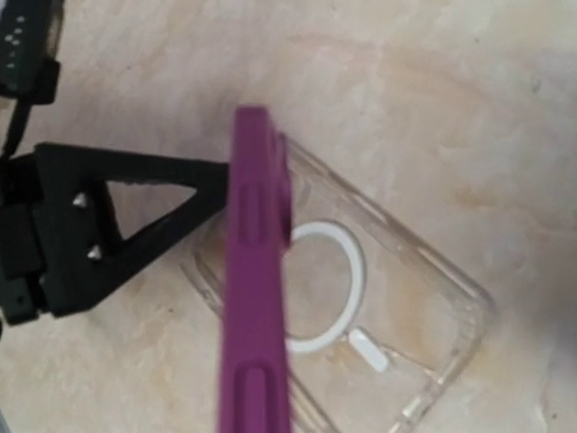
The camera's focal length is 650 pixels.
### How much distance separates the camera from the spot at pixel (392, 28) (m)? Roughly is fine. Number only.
0.28

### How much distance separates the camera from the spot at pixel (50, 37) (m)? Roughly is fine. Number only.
0.27

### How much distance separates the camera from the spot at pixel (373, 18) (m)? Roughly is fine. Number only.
0.29

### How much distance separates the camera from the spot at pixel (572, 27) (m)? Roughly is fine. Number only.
0.22

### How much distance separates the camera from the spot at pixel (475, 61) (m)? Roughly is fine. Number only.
0.25

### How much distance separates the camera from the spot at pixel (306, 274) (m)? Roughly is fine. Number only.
0.27

